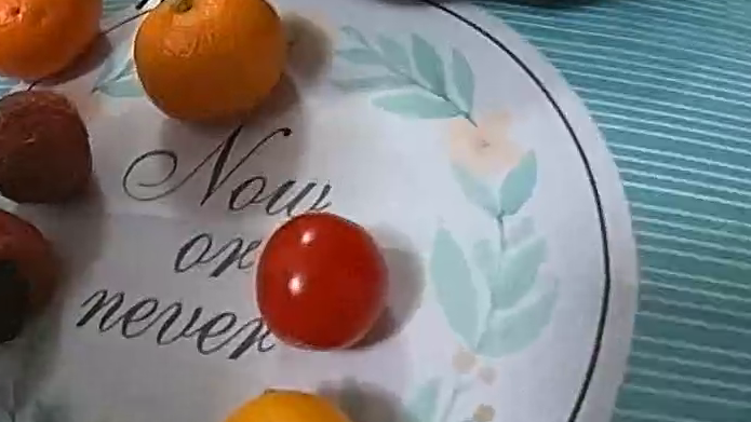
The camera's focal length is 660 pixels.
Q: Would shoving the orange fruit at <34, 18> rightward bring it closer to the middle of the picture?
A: yes
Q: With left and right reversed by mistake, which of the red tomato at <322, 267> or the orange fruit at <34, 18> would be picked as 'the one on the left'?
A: the red tomato
